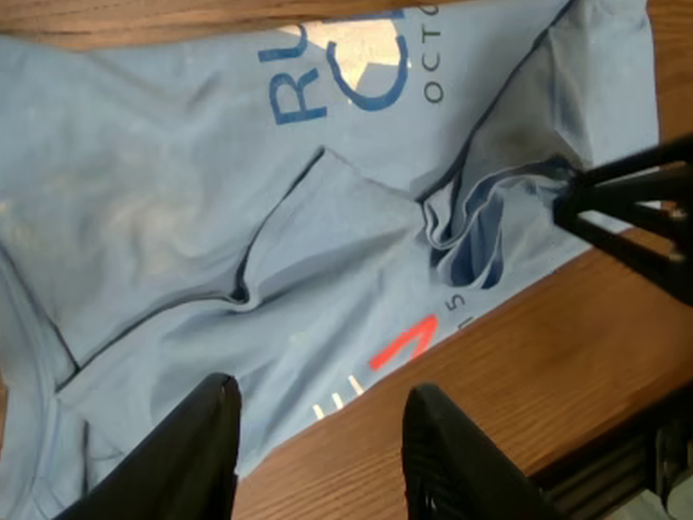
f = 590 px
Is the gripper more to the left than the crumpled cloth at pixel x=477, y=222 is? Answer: yes
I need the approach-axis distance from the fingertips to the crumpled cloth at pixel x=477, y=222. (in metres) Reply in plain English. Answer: Close to 0.255 m.
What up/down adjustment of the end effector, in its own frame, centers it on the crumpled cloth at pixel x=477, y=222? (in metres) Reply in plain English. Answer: It's 0.106 m down.
